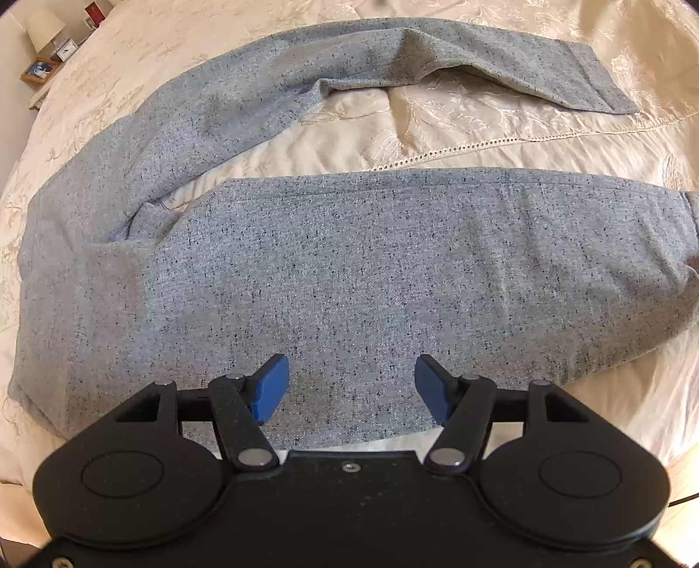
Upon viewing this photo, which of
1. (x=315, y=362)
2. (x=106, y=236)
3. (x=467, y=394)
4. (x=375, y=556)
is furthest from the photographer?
(x=106, y=236)

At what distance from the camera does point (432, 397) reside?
114 mm

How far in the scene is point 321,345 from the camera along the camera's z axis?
20.4cm

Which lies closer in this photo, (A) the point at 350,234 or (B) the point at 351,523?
(B) the point at 351,523

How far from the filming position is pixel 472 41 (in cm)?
28.7

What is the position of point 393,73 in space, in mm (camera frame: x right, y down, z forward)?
(37, -219, 274)

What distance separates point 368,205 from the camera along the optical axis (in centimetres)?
22.8

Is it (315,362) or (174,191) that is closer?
(315,362)

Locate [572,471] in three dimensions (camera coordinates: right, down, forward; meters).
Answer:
(0.045, 0.038, 0.049)

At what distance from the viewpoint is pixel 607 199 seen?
0.211 metres

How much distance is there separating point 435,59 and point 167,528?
37.7 cm

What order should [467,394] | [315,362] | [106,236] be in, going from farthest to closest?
[106,236] > [315,362] > [467,394]

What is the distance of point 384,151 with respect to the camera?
0.821 ft

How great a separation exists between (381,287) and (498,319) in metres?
0.080

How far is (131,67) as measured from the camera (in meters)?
0.382

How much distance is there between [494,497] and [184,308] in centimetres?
23.1

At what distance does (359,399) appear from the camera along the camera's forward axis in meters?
0.193

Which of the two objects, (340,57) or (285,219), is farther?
(340,57)

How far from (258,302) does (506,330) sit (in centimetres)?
16.6

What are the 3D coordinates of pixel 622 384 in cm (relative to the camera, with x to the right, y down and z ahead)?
(19.2, 6.8, 17.0)

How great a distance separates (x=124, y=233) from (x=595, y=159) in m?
0.459

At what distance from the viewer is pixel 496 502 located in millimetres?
46

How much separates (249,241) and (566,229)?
23.7cm
